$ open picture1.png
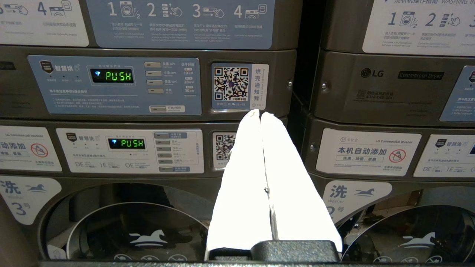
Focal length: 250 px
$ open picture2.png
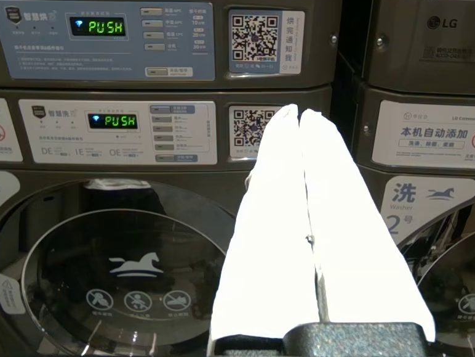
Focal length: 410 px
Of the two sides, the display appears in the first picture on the left.
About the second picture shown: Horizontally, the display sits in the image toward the left.
